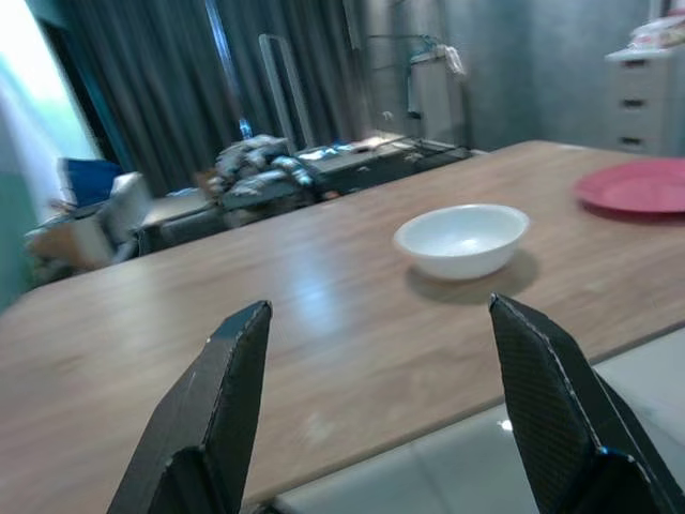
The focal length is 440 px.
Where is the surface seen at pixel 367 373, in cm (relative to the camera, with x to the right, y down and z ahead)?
(1.7, 9.8, 35.7)

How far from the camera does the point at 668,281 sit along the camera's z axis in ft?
1.24

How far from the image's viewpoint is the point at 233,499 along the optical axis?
0.07 metres

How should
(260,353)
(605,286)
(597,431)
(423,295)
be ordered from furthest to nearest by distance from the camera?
(423,295)
(605,286)
(260,353)
(597,431)

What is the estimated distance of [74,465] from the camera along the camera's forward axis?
33.2 centimetres

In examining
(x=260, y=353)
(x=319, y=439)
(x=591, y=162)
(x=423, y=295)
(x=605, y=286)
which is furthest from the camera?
(x=591, y=162)

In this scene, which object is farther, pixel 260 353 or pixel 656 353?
pixel 656 353

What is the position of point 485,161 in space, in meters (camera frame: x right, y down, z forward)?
(0.291, -0.191, 0.912)

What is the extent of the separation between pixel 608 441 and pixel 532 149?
0.95 m

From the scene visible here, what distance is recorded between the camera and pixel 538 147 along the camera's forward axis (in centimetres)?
92.1

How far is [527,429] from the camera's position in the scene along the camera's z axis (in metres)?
0.09

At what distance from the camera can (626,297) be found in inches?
14.54

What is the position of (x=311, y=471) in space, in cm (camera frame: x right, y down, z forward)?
(-2.2, 13.9, 27.5)

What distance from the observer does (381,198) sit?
84.9cm

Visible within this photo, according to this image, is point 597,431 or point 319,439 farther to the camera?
point 319,439

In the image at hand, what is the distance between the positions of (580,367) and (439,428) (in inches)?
9.09

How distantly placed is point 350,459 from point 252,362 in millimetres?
218

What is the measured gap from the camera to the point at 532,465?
8.4 centimetres

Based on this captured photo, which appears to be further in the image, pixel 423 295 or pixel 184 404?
pixel 423 295

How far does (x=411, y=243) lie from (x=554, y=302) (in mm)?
166

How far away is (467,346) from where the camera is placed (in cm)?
35.8

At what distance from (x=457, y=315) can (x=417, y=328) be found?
0.128 feet
